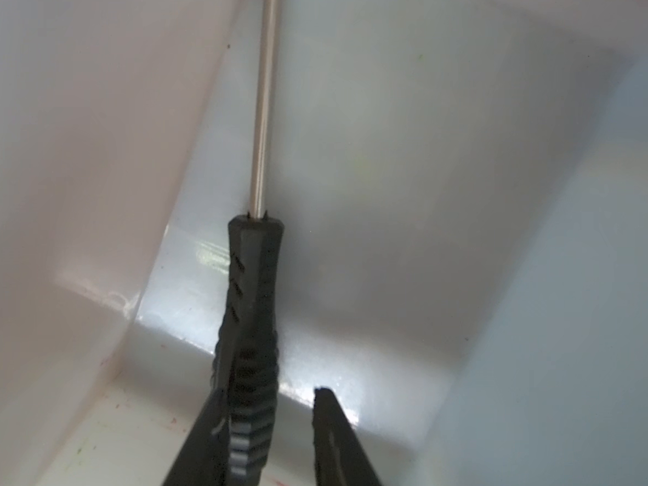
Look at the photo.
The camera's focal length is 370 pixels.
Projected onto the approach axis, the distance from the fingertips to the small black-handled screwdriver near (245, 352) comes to 0.010 m.
